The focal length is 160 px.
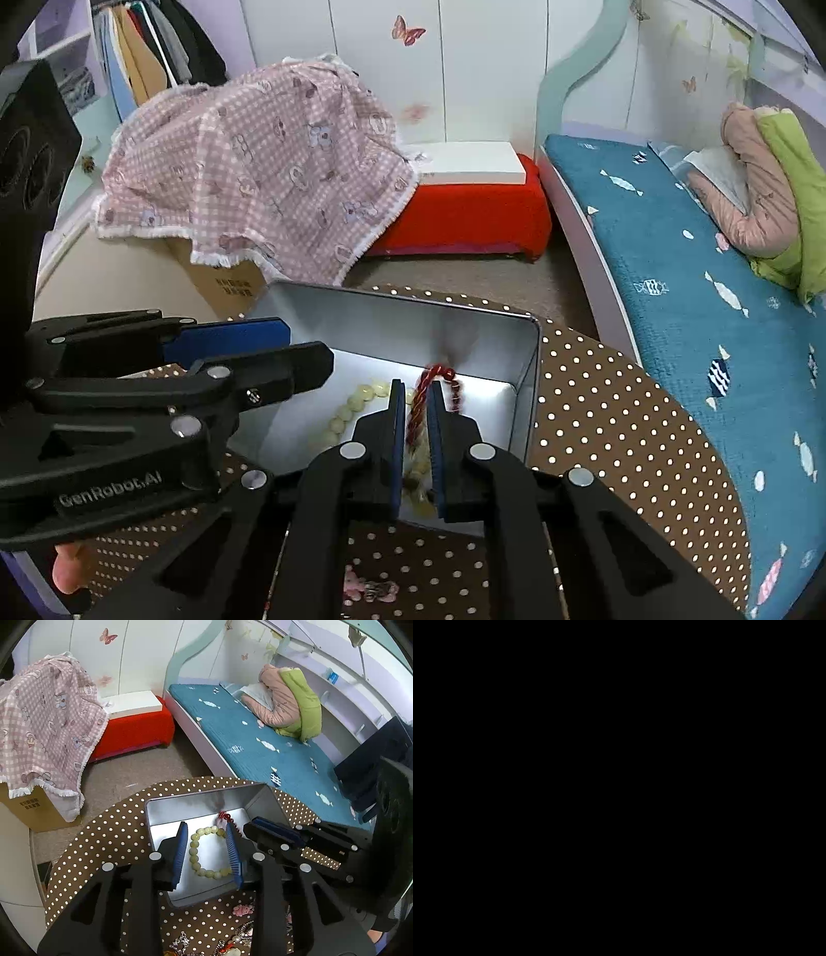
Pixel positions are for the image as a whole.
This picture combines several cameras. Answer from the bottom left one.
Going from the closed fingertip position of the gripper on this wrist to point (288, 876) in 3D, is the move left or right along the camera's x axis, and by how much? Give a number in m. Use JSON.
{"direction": "right", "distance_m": 0.044}

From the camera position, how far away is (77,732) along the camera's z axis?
0.63 m

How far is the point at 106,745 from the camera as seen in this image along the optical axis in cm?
88.3

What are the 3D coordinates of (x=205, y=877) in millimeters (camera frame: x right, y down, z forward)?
(-1, 104, 162)

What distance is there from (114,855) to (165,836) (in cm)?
6.7

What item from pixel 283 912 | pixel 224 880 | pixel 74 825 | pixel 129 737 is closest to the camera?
pixel 283 912

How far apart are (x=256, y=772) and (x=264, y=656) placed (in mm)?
1472

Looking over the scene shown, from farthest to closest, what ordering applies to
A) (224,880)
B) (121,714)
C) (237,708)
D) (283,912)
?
(237,708) → (121,714) → (224,880) → (283,912)

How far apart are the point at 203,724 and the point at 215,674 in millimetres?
782

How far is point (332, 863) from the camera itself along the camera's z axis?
21.6cm

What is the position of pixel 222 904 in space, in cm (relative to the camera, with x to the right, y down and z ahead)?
(1.9, 13.9, 14.9)

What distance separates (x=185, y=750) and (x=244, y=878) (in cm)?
130.8

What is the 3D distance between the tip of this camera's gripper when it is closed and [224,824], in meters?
0.08

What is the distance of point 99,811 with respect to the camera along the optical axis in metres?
0.81

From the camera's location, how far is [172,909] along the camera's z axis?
133 millimetres

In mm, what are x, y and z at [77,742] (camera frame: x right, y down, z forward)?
(-738, -253, 655)

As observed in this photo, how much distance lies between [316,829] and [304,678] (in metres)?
1.38

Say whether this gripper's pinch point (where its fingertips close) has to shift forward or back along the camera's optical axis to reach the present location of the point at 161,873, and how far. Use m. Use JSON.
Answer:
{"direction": "back", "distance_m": 0.065}

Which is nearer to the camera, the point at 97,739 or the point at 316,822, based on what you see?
the point at 316,822

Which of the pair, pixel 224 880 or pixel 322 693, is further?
pixel 322 693

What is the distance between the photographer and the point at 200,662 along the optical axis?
104.2cm

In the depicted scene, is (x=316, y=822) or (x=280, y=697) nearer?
(x=316, y=822)

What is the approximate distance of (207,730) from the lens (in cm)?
84.7

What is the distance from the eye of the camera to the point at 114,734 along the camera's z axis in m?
0.86

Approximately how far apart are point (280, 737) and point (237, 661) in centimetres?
89.4

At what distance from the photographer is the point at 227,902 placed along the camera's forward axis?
152 millimetres

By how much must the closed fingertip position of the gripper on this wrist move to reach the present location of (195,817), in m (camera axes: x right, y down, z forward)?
(-0.013, 0.004, 0.067)
